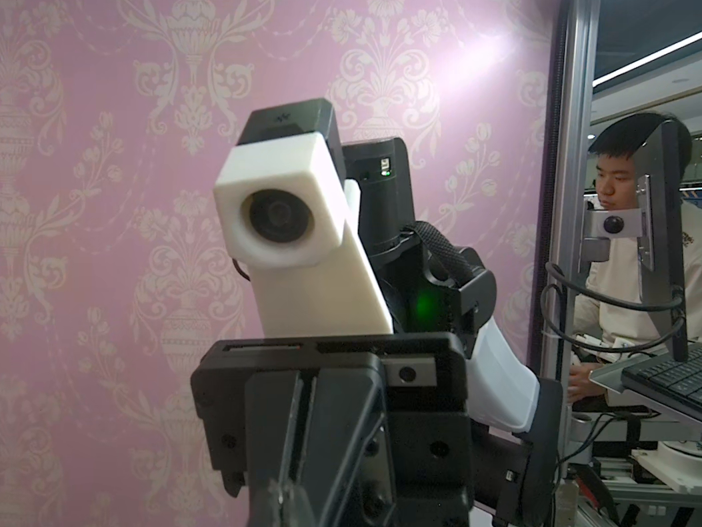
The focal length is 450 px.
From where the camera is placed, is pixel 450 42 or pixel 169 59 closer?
pixel 169 59

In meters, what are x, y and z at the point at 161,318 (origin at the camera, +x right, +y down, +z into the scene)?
(-0.292, 0.078, 0.654)

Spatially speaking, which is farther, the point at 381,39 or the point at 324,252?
the point at 381,39

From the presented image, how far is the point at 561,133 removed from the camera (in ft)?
2.200

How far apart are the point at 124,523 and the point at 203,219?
47.0cm

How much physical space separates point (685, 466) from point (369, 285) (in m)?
1.304

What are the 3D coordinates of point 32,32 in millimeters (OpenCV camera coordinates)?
(-470, -320, 592)

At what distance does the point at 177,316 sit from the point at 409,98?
458 millimetres

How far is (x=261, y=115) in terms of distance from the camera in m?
0.143

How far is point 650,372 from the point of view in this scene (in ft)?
2.081

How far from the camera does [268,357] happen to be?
16.7 cm

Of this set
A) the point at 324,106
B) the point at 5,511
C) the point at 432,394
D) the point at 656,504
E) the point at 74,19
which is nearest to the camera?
the point at 324,106

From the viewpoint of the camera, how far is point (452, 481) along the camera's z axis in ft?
0.568

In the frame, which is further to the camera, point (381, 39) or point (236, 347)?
point (381, 39)

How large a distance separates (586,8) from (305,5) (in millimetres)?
382

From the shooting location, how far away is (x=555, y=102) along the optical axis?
684 mm

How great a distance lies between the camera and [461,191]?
68.9cm

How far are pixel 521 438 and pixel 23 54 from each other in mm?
788

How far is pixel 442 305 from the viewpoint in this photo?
27.4cm

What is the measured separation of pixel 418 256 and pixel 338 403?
0.146 meters

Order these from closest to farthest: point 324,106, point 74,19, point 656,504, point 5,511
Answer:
1. point 324,106
2. point 74,19
3. point 5,511
4. point 656,504

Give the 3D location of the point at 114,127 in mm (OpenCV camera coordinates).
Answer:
(-353, -190, 619)

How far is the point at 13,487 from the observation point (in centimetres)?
64.7
